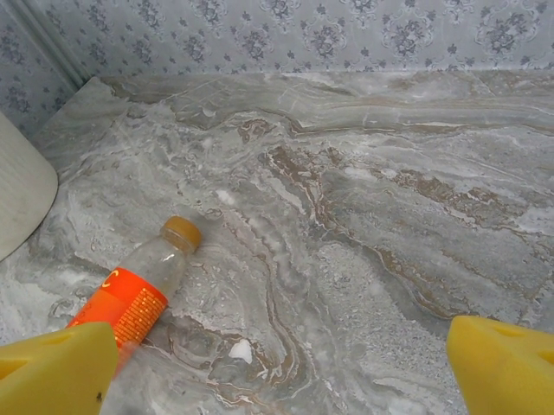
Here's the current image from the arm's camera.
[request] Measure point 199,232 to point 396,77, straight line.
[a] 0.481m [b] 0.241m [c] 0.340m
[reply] c
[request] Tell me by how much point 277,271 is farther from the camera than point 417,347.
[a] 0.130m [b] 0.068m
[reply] b
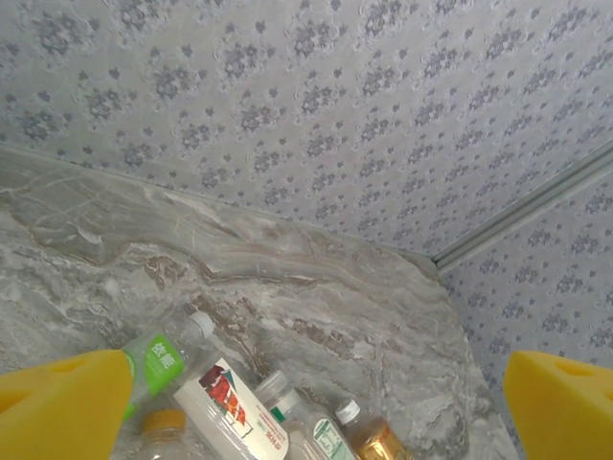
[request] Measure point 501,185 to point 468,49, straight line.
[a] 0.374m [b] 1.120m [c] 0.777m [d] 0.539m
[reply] a
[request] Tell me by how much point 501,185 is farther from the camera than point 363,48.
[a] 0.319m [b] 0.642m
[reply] a
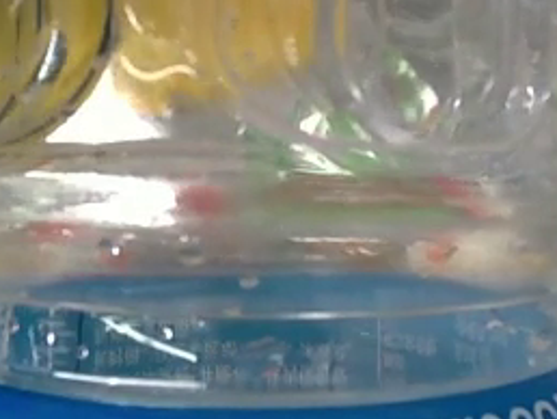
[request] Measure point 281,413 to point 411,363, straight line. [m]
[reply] 0.011m
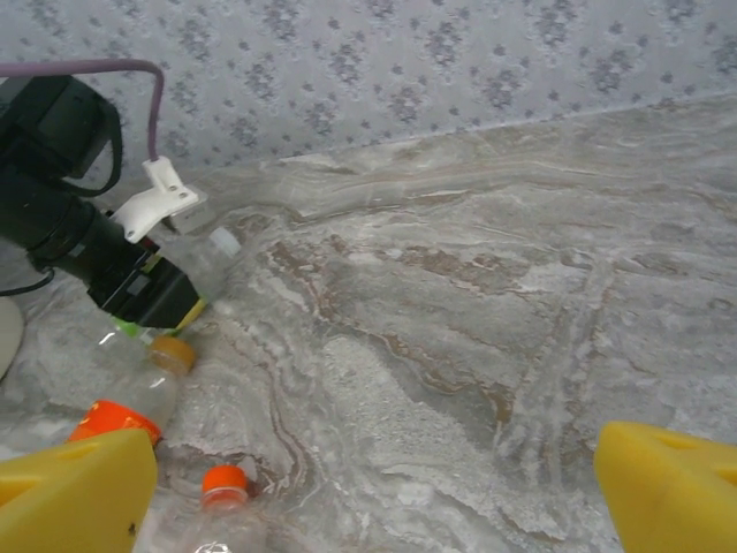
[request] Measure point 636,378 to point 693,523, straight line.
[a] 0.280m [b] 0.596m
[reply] a
